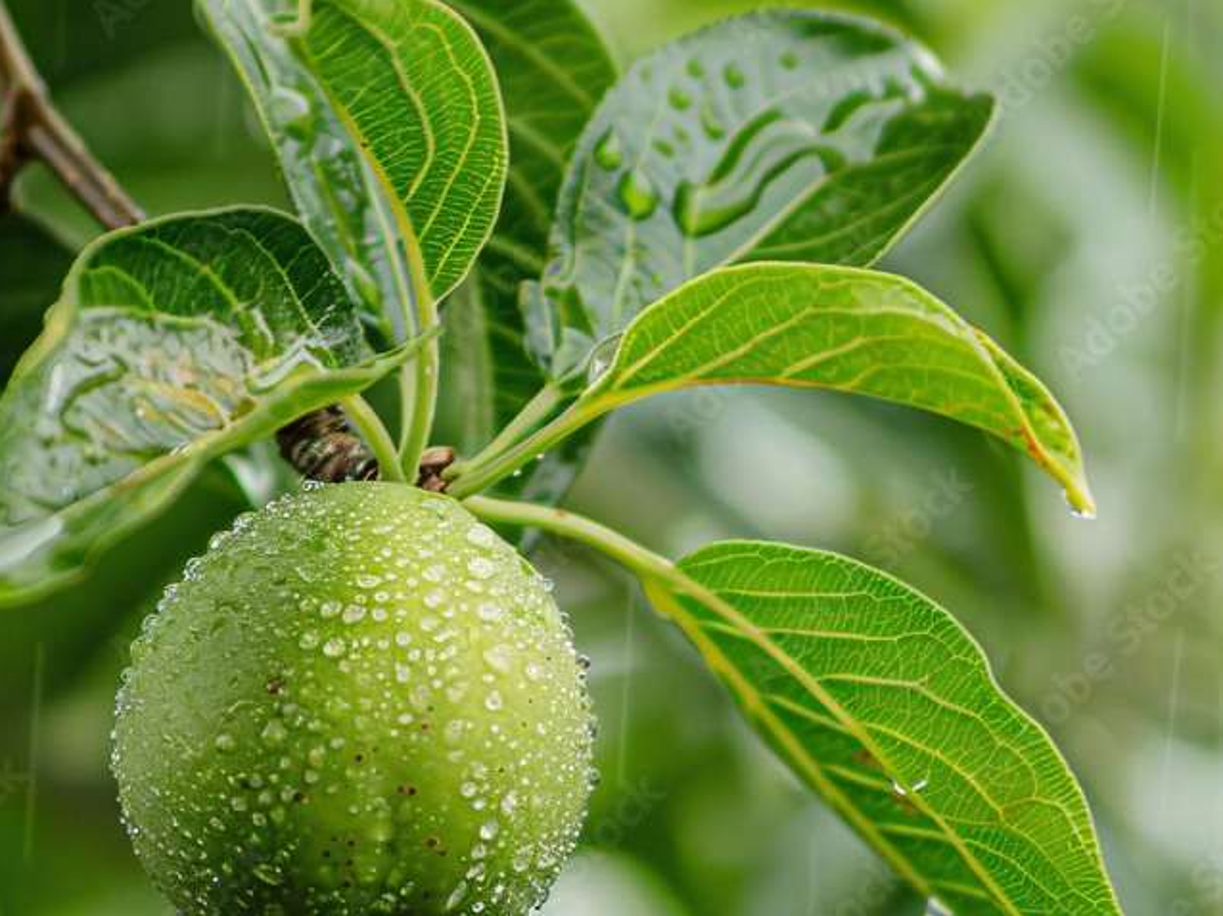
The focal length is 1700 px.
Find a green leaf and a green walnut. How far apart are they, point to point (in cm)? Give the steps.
Green leaf: at (838, 355), depth ≈ 16.3 cm
Green walnut: at (353, 740), depth ≈ 15.3 cm
Difference across the image ≈ 5.7 cm
Depth difference = 16.3 - 15.3 = 1.0 cm
Total distance = sqrt(difference across the image^2 + depth difference^2) = sqrt(5.7^2 + 1.0^2) = 5.8 cm
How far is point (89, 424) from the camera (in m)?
0.14
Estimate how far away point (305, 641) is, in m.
0.16
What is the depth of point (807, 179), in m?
0.21
